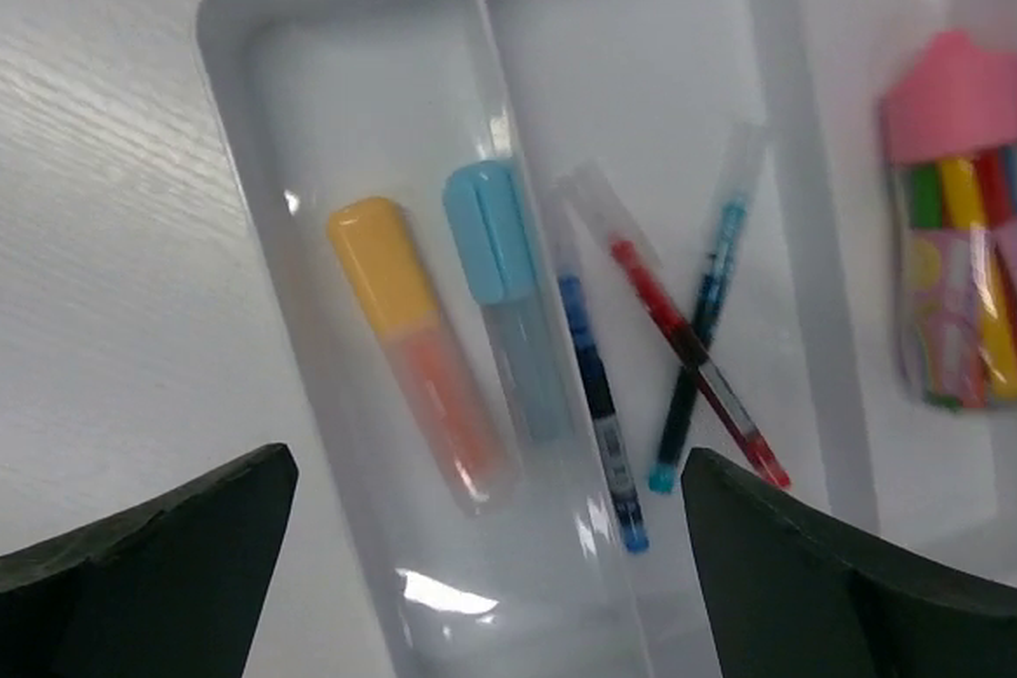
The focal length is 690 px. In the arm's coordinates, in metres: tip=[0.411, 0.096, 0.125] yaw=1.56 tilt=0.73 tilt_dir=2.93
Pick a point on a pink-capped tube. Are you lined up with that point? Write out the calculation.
Pink-capped tube: pixel (969, 223)
Spot straight below the gripper: (449, 385)
Gap right in the picture ≈ 0.175 m
Gap up in the picture ≈ 0.057 m
Picture right, in the arm's axes = (cos(yaw), sin(yaw)) = (cos(1.56), sin(1.56)) = (0.011, 1.000)
Picture up, in the arm's axes = (-sin(yaw), cos(yaw)) = (-1.000, 0.011)
Move = gap right * picture right + gap up * picture up = 0.175 * (0.011, 1.000) + 0.057 * (-1.000, 0.011) = (-0.055, 0.176) m
Target = tip + move = (0.411, 0.096) + (-0.055, 0.176) = (0.356, 0.272) m
Length of the move = sqrt((-0.055)^2 + 0.176^2) = 0.184 m
Lined up (within 0.02 m)? 0.184 >= 0.02, so no
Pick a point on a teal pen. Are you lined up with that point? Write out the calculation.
Teal pen: pixel (707, 309)
Spot straight below the gripper: (449, 385)
Gap right in the picture ≈ 0.097 m
Gap up in the picture ≈ 0.026 m
Picture right, in the arm's axes = (cos(yaw), sin(yaw)) = (cos(1.56), sin(1.56)) = (0.011, 1.000)
Picture up, in the arm's axes = (-sin(yaw), cos(yaw)) = (-1.000, 0.011)
Move = gap right * picture right + gap up * picture up = 0.097 * (0.011, 1.000) + 0.026 * (-1.000, 0.011) = (-0.025, 0.097) m
Target = tip + move = (0.411, 0.096) + (-0.025, 0.097) = (0.386, 0.193) m
Length of the move = sqrt((-0.025)^2 + 0.097^2) = 0.100 m
Lined up (within 0.02 m)? 0.100 >= 0.02, so no
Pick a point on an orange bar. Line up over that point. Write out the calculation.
Orange bar: pixel (418, 345)
Spot straight below the gripper: (449, 385)
Gap right in the picture ≈ -0.010 m
Gap up in the picture ≈ 0.015 m
Picture right, in the arm's axes = (cos(yaw), sin(yaw)) = (cos(1.56), sin(1.56)) = (0.011, 1.000)
Picture up, in the arm's axes = (-sin(yaw), cos(yaw)) = (-1.000, 0.011)
Move = gap right * picture right + gap up * picture up = -0.010 * (0.011, 1.000) + 0.015 * (-1.000, 0.011) = (-0.015, -0.010) m
Target = tip + move = (0.411, 0.096) + (-0.015, -0.010) = (0.396, 0.086) m
Length of the move = sqrt((-0.015)^2 + (-0.010)^2) = 0.018 m
Already lined up (within 0.02 m)? 0.018 < 0.02, so yes
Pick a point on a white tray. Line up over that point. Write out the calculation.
White tray: pixel (514, 668)
Spot straight below the gripper: (449, 385)
Gap right in the picture ≈ 0.025 m
Gap up in the picture ≈ -0.120 m
Picture right, in the arm's axes = (cos(yaw), sin(yaw)) = (cos(1.56), sin(1.56)) = (0.011, 1.000)
Picture up, in the arm's axes = (-sin(yaw), cos(yaw)) = (-1.000, 0.011)
Move = gap right * picture right + gap up * picture up = 0.025 * (0.011, 1.000) + (-0.120) * (-1.000, 0.011) = (0.120, 0.024) m
Target = tip + move = (0.411, 0.096) + (0.120, 0.024) = (0.531, 0.120) m
Length of the move = sqrt(0.120^2 + 0.024^2) = 0.122 m
Already lined up (within 0.02 m)? 0.122 >= 0.02, so no
